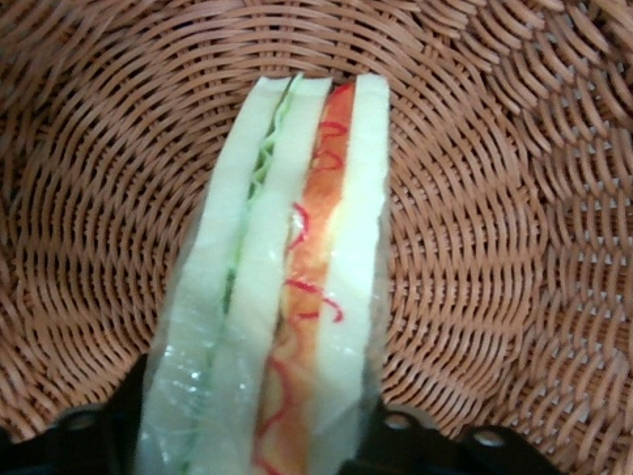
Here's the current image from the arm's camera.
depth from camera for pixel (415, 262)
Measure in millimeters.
203 millimeters
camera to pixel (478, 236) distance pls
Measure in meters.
0.200 meters
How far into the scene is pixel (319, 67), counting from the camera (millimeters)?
188 millimeters
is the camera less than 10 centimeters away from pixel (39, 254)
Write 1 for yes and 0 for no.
0
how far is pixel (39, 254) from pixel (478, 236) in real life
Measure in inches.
6.9 inches
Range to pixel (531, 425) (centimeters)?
20.2 centimeters
